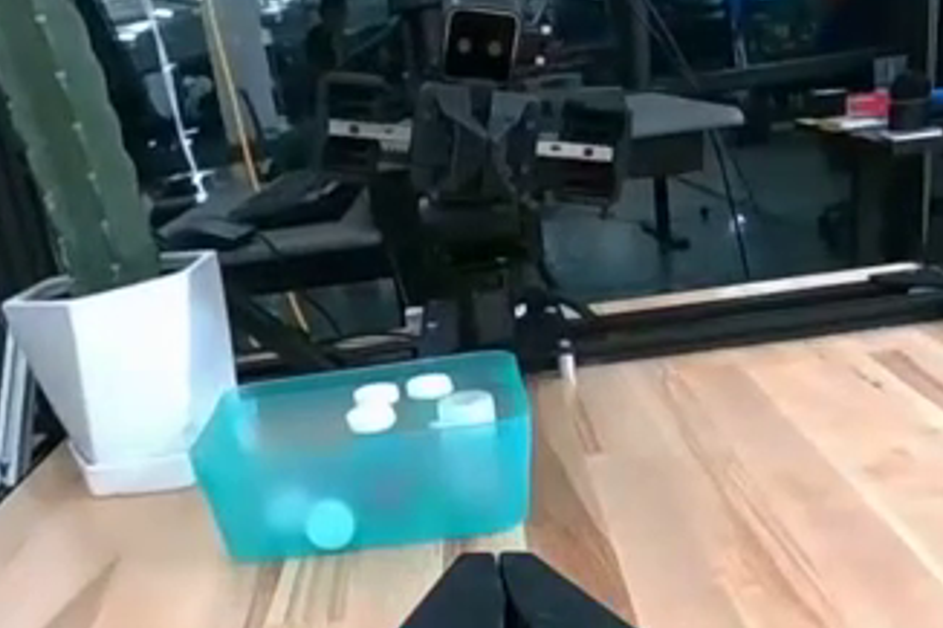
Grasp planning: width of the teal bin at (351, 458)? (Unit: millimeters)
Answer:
177 millimeters
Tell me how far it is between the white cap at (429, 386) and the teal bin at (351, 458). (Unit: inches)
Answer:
They're about 3.8 inches apart.
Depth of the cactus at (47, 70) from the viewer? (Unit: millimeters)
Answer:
That's 571 millimeters.
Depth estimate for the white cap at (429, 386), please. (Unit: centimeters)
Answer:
Roughly 56.5 centimeters from the viewpoint.
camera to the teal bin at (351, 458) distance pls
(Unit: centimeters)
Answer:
I'd estimate 48.7 centimeters.
